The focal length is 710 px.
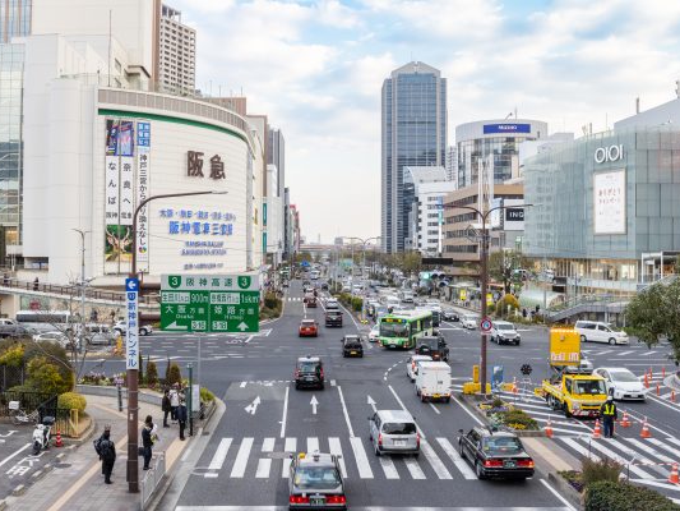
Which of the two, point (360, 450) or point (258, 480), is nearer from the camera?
point (258, 480)

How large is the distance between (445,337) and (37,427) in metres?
45.8

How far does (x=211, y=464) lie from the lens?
2339 centimetres

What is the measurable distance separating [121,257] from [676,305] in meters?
63.8

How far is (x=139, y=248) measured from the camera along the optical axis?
79.3 meters

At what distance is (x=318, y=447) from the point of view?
2565 centimetres

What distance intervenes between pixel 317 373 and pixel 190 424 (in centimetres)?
1125

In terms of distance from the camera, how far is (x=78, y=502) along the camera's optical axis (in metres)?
19.0

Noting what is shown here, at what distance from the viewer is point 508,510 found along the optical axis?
61.5 feet

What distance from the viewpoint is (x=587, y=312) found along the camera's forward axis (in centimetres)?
7852

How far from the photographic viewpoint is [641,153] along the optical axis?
79584 millimetres

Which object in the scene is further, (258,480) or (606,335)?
(606,335)

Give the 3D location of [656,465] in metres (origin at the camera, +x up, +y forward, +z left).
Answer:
(-6.98, 23.89, -10.52)

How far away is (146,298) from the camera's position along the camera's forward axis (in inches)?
3003

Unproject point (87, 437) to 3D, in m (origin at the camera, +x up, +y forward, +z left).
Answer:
(-6.86, 26.64, 9.53)

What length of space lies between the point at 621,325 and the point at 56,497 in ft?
218

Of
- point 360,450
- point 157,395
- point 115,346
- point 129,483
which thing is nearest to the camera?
point 129,483

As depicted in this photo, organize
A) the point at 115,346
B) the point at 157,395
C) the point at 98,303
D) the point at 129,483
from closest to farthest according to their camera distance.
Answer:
the point at 129,483 → the point at 157,395 → the point at 115,346 → the point at 98,303

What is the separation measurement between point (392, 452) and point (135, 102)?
64913mm

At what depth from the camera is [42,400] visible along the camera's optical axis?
94.9ft

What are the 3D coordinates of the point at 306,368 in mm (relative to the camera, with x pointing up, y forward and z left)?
(-5999, 37752, 1765)

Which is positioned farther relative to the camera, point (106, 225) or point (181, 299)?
point (106, 225)

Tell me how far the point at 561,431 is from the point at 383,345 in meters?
29.3
